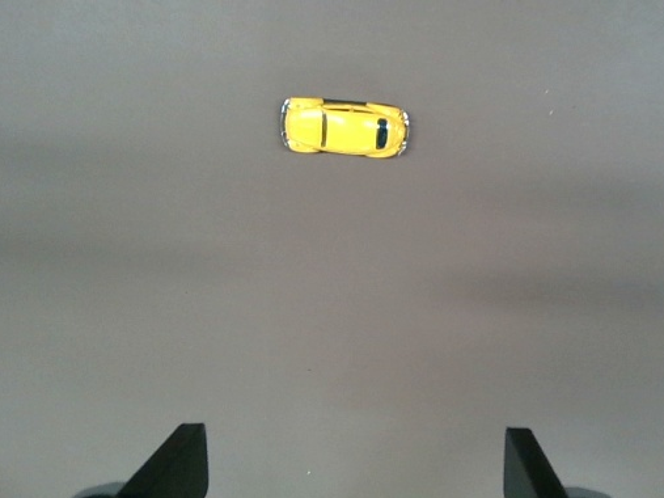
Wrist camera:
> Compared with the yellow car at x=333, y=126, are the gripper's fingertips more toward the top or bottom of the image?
Bottom.
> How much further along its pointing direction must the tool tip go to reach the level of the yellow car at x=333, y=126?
11.0 in.
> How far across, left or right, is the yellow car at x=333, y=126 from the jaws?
Left: 1.5 in.
